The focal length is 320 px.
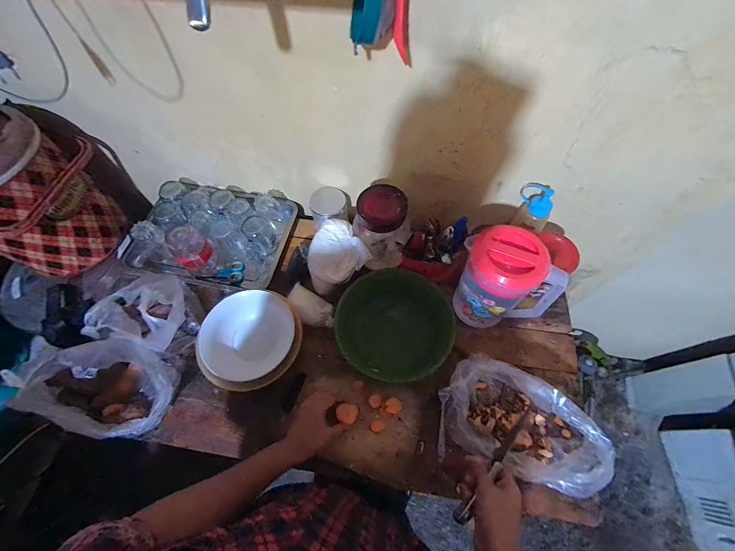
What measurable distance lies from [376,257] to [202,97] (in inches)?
19.70

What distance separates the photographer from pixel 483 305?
593mm

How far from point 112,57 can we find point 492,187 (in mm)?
854

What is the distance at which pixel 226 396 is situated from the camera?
0.65m

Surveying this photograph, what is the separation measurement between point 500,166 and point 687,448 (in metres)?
1.43

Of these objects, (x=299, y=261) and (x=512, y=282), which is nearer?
(x=512, y=282)

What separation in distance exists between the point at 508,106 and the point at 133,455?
68.17 inches

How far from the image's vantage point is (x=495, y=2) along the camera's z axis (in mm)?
417

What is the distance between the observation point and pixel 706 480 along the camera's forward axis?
3.741 ft

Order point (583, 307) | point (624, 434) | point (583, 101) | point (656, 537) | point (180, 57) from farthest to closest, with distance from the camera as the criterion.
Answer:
1. point (583, 307)
2. point (624, 434)
3. point (656, 537)
4. point (180, 57)
5. point (583, 101)

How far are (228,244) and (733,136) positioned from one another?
0.97 metres

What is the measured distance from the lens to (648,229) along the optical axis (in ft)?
2.33

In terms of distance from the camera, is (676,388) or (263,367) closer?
(263,367)

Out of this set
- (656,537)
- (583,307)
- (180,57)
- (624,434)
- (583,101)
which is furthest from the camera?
(583,307)

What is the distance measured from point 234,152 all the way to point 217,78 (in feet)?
0.58

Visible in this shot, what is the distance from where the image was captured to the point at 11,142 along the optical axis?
66.3cm

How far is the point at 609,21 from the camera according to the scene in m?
0.41

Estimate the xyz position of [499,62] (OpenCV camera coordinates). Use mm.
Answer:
(200, -323, 478)

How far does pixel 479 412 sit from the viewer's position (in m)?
0.62

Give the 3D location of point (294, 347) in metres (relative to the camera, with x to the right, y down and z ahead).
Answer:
(-0.150, 0.148, 0.646)

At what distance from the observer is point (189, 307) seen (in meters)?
0.71

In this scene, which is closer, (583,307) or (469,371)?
(469,371)

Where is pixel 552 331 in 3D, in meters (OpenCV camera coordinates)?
(0.425, 0.129, 0.726)
